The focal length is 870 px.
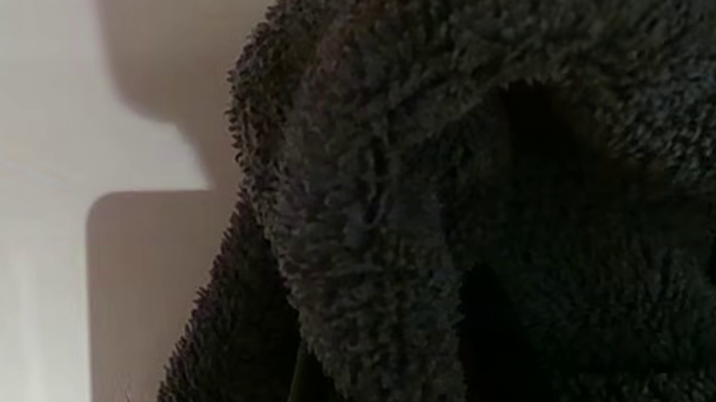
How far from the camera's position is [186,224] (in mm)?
135

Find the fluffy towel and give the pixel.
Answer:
(536,153)

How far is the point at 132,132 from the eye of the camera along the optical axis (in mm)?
135

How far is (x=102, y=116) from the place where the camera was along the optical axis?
135mm

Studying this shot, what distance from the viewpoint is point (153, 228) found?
0.135 meters

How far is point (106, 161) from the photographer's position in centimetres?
13.5

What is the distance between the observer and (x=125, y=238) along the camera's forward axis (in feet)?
0.444

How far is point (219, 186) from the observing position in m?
0.134

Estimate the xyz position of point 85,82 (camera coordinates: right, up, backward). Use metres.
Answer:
(-0.042, 0.018, -0.135)

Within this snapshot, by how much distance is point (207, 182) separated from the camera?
0.441ft
